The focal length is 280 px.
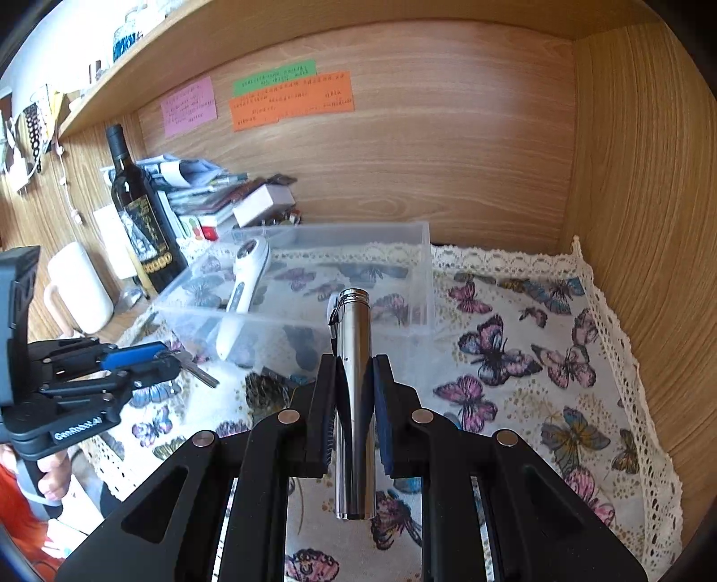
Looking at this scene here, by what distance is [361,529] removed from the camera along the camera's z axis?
129 mm

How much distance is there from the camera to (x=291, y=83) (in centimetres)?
30.6

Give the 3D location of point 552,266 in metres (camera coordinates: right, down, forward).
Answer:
(0.256, -0.039, 0.284)

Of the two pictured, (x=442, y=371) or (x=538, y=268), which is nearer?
(x=442, y=371)

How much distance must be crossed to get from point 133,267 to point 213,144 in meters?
0.278

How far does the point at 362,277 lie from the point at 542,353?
22.3 centimetres

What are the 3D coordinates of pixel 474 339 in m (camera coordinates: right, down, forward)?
(0.117, 0.040, 0.243)

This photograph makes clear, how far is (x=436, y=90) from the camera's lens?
10.73 inches

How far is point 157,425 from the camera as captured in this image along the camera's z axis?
0.194 m

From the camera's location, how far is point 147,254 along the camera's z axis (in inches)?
12.93

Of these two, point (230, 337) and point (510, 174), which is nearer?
point (230, 337)

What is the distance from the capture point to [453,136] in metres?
0.307

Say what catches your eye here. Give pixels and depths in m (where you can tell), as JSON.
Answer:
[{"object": "key", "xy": [197, 372], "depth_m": 0.166}, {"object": "bin", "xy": [417, 264]}, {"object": "white mug", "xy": [81, 291]}, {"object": "silver metal cylinder", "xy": [354, 403], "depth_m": 0.101}]

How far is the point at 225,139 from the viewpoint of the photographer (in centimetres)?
38.5

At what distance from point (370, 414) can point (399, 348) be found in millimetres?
84

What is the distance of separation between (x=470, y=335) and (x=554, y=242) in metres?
0.252

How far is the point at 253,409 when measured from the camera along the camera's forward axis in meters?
0.210

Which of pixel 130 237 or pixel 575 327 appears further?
pixel 130 237
